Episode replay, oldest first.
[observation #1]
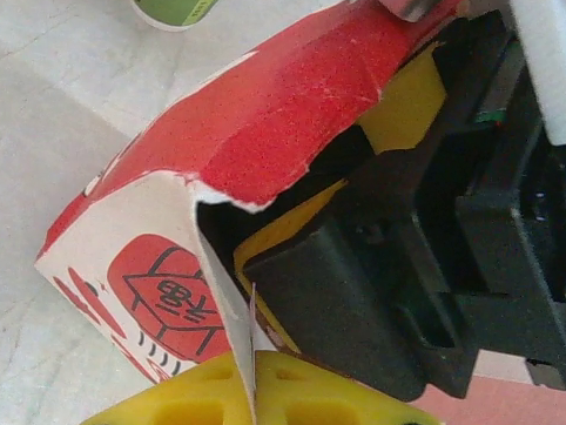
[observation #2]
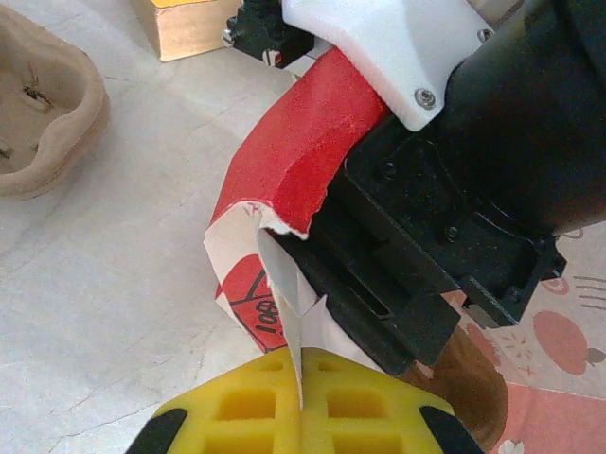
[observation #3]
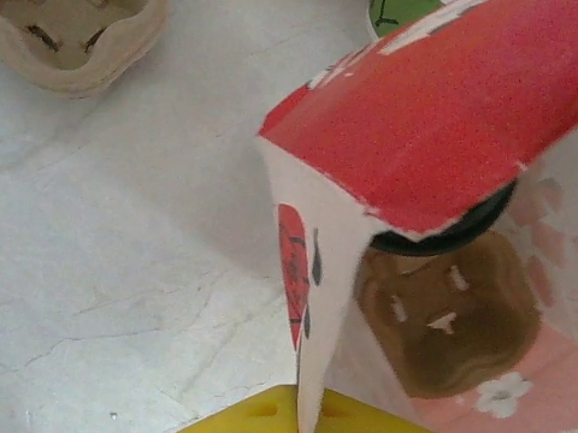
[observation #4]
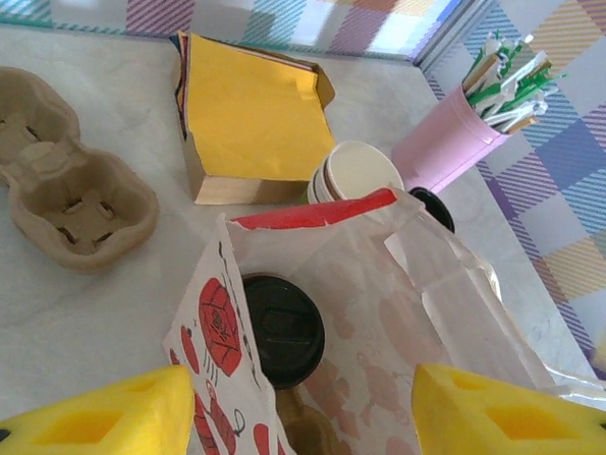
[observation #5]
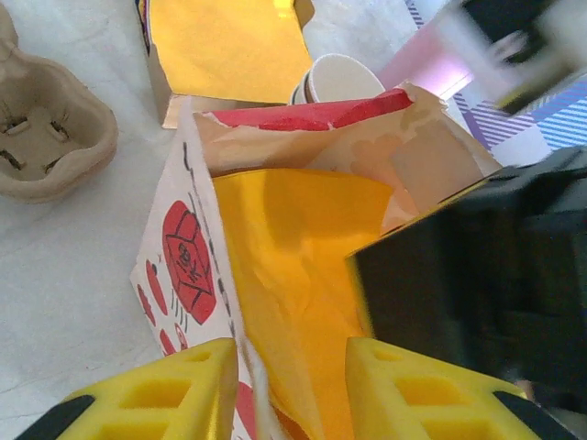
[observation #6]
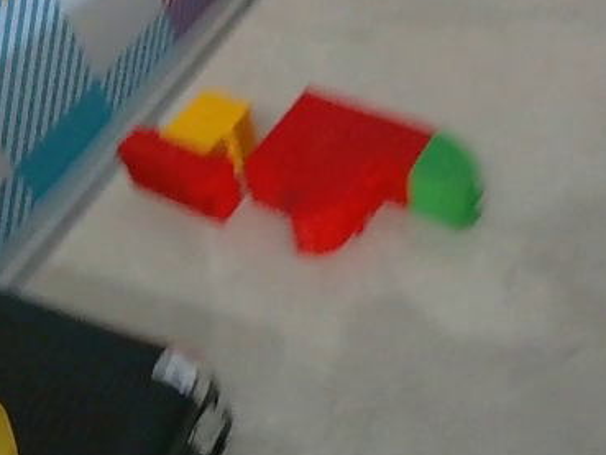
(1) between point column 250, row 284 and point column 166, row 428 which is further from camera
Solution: Point column 250, row 284.
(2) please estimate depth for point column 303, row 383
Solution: Approx. 28.1 cm.
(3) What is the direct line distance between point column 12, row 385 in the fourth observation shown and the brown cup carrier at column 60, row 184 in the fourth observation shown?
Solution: Approx. 17.2 cm.
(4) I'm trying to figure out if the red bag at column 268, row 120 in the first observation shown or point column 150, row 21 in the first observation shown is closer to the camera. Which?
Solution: The red bag at column 268, row 120 in the first observation shown.
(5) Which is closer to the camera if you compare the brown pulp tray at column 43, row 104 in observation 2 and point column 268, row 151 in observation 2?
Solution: Point column 268, row 151 in observation 2.
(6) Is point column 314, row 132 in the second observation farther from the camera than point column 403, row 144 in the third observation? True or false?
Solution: True.
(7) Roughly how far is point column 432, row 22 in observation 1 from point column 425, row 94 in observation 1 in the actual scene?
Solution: Approx. 5.0 cm.
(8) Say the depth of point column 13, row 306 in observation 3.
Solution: Approx. 30.0 cm.
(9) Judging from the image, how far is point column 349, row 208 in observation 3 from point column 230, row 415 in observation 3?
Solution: Approx. 4.0 cm.
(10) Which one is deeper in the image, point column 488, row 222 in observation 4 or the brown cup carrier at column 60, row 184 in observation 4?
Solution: Point column 488, row 222 in observation 4.
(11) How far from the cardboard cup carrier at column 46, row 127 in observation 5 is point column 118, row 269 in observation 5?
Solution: Approx. 13.7 cm.
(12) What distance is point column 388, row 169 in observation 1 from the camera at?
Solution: Approx. 9.7 cm.
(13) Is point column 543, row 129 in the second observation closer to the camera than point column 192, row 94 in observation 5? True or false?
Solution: True.
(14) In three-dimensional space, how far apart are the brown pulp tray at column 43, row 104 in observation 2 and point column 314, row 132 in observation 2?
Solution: Approx. 25.2 cm.
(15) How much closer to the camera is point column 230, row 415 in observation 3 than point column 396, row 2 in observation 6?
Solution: 36.3 cm.
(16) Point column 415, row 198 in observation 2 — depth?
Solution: Approx. 9.4 cm.
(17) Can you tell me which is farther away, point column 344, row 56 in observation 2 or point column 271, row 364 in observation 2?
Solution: Point column 344, row 56 in observation 2.
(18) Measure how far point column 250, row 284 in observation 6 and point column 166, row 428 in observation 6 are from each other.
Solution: Approx. 11.0 cm.
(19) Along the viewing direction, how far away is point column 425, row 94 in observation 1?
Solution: Approx. 15.1 cm.
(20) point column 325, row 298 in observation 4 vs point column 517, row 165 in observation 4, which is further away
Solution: Point column 517, row 165 in observation 4.
